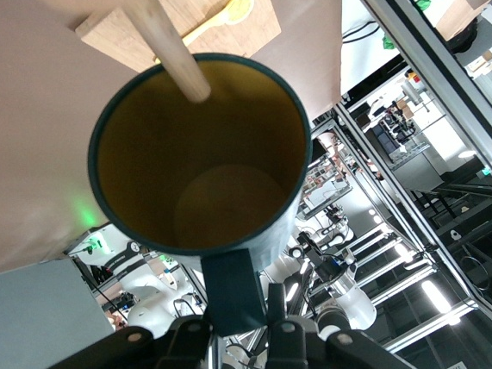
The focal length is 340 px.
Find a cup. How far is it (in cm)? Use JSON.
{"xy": [199, 181], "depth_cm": 20.9}
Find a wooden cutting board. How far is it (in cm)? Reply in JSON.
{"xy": [189, 0], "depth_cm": 45.1}
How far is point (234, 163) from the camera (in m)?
0.209
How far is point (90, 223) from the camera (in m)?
1.050
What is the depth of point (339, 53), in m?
1.068
